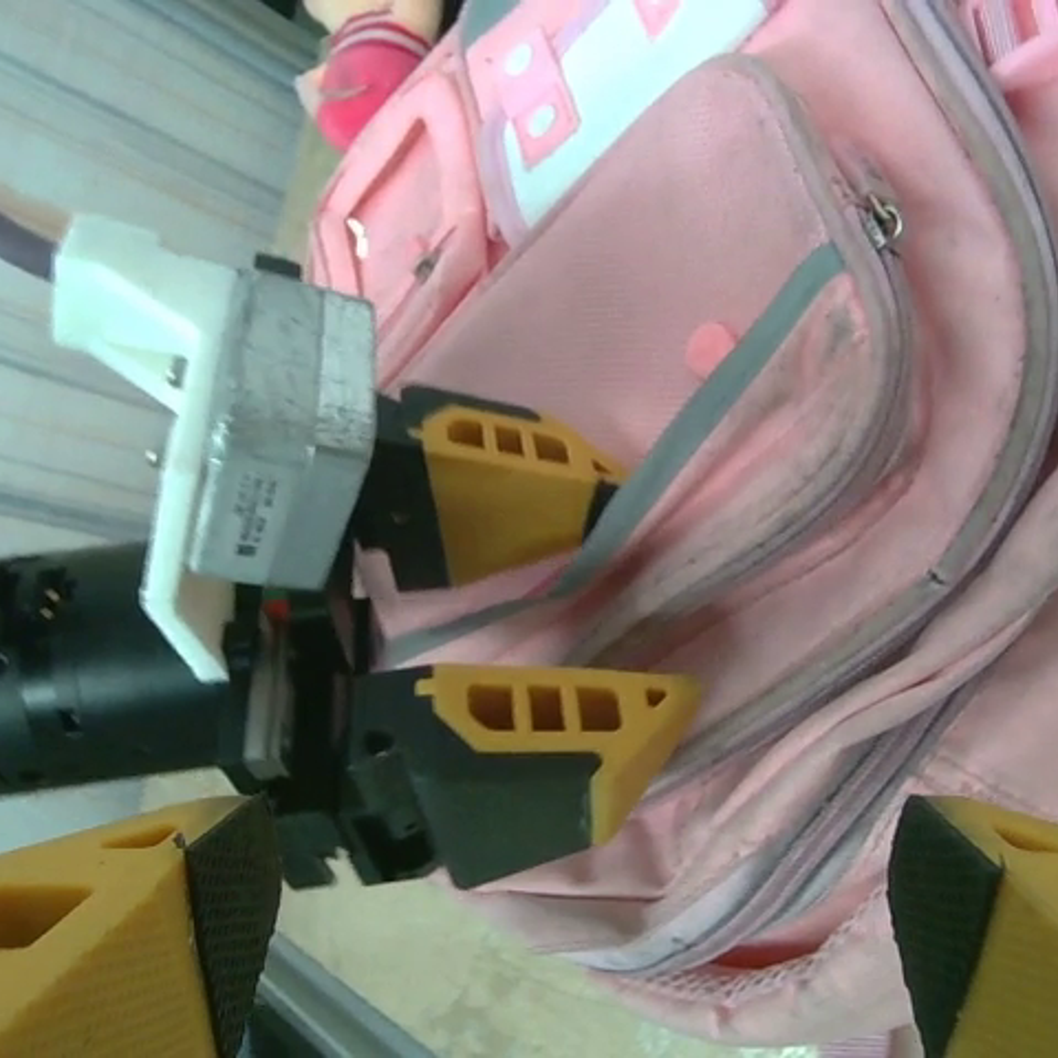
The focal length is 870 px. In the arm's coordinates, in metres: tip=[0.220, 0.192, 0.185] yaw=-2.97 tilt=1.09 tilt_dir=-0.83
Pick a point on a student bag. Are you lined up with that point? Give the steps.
Student bag: at (935, 441)
Spot straight below the gripper: (997, 850)
Error right in the picture: about 0.003 m
Error up in the picture: about 0.084 m
Picture right, in the arm's axes = (cos(yaw), sin(yaw)) = (cos(-2.97), sin(-2.97)) = (-0.985, -0.171)
Picture up, in the arm's axes = (-sin(yaw), cos(yaw)) = (0.171, -0.985)
Move = error right * picture right + error up * picture up = 0.003 * (-0.985, -0.171) + 0.084 * (0.171, -0.985) = (0.011, -0.083) m
Goal = tip + move = (0.220, 0.192) + (0.011, -0.083) = (0.231, 0.109) m
Length of the move = sqrt(0.011^2 + (-0.083)^2) = 0.084 m
Lined up (within 0.02 m)? 0.084 >= 0.02, so no
